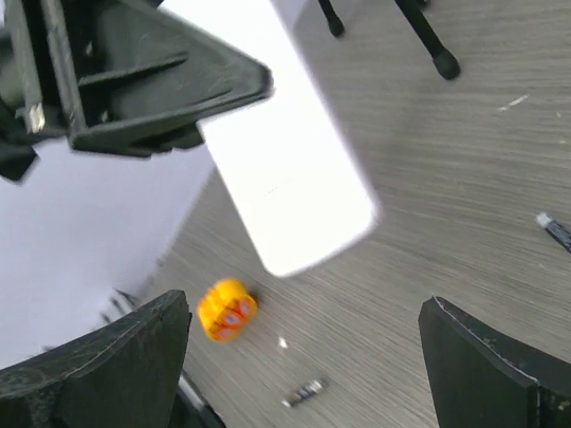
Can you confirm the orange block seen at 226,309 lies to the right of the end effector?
no

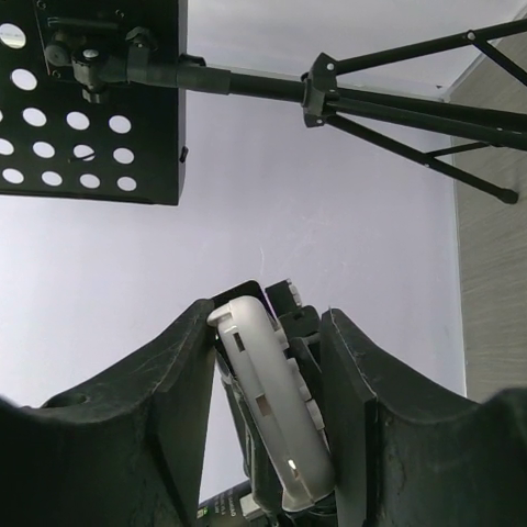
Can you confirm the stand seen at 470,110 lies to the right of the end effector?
yes

